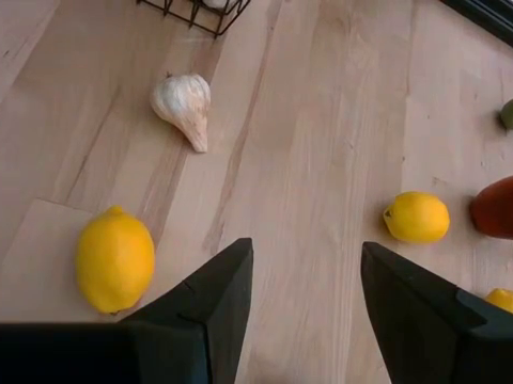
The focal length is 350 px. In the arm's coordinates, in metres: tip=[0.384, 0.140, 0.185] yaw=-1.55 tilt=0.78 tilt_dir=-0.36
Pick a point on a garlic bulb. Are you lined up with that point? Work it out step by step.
Garlic bulb: at (183, 104)
Spot straight below the gripper: (208, 292)
Gap right in the image ≈ -0.038 m
Gap up in the image ≈ 0.140 m
Image right, in the arm's axes = (cos(yaw), sin(yaw)) = (cos(-1.55), sin(-1.55)) = (0.021, -1.000)
Image up, in the arm's axes = (-sin(yaw), cos(yaw)) = (1.000, 0.021)
Move = gap right × image right + gap up × image up = -0.038 × (0.021, -1.000) + 0.140 × (1.000, 0.021) = (0.139, 0.041) m
Goal = tip + move = (0.384, 0.140) + (0.139, 0.041) = (0.523, 0.181) m
Distance to move = √(0.139² + 0.041²) = 0.145 m
Lined up (within 0.02 m)? 0.145 ≥ 0.02, so no
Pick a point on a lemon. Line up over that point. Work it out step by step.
Lemon: at (114, 259)
Spot straight below the gripper: (208, 292)
Gap right in the image ≈ -0.069 m
Gap up in the image ≈ 0.013 m
Image right, in the arm's axes = (cos(yaw), sin(yaw)) = (cos(-1.55), sin(-1.55)) = (0.021, -1.000)
Image up, in the arm's axes = (-sin(yaw), cos(yaw)) = (1.000, 0.021)
Move = gap right × image right + gap up × image up = -0.069 × (0.021, -1.000) + 0.013 × (1.000, 0.021) = (0.012, 0.069) m
Goal = tip + move = (0.384, 0.140) + (0.012, 0.069) = (0.396, 0.209) m
Distance to move = √(0.012² + 0.069²) = 0.070 m
Lined up before the move (within 0.02 m)? 0.070 ≥ 0.02, so no
